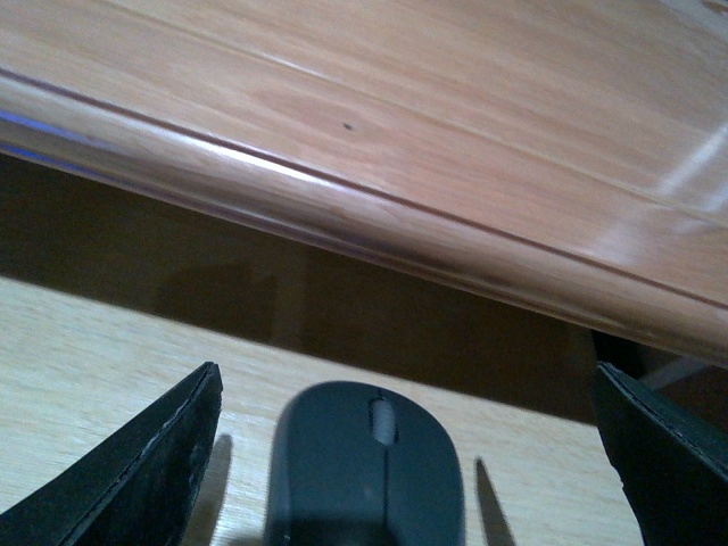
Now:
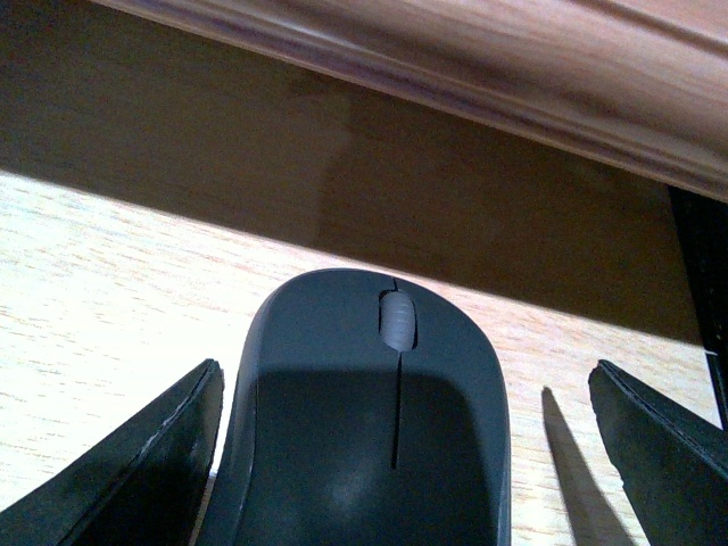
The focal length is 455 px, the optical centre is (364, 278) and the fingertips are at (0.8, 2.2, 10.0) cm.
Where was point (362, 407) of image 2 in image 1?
[360, 486]
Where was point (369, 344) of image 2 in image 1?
[364, 440]
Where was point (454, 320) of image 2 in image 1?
[424, 420]
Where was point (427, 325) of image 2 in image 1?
[404, 425]
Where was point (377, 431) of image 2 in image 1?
[370, 502]
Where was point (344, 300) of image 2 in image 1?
[345, 408]
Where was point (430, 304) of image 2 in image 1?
[406, 408]
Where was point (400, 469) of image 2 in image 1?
[387, 529]
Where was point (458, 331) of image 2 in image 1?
[427, 429]
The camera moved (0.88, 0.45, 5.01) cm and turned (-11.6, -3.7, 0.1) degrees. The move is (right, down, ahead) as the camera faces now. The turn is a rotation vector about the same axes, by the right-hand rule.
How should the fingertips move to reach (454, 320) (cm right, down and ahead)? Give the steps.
Same point in image 1: (424, 420)
Lens distortion: small
With the camera's turn undone = (424, 420) rotated by (11.6, 3.7, -0.1) degrees = (451, 324)
Disparity in y = 324 - 320 = 4 px, too small to triangulate
Depth by eye ≈ 10.7 cm
Right of the camera = (x - centre x) · depth / focal length = (454 - 364) · 10.7 / 455 = 2.1 cm
Down from the camera = (y - centre y) · depth / focal length = (320 - 278) · 10.7 / 455 = 1.0 cm
Offset = (right, down, depth) - fingertips = (2.1, 1.0, 10.7) - (0.8, 2.2, 10.0) = (1.3, -1.2, 0.7) cm
Between the fingers? maybe
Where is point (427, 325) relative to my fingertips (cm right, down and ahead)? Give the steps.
Same point in image 1: (404, 425)
Lens distortion: small
With the camera's turn undone = (404, 425) rotated by (11.6, 3.7, -0.1) degrees = (432, 329)
Disparity in x = 432 - 427 = 5 px, too small to triangulate
Depth by eye ≈ 10.1 cm
Right of the camera = (x - centre x) · depth / focal length = (427 - 364) · 10.1 / 455 = 1.4 cm
Down from the camera = (y - centre y) · depth / focal length = (325 - 278) · 10.1 / 455 = 1.0 cm
Offset = (right, down, depth) - fingertips = (1.4, 1.0, 10.1) - (0.8, 2.2, 10.0) = (0.6, -1.2, 0.1) cm
Between the fingers? maybe
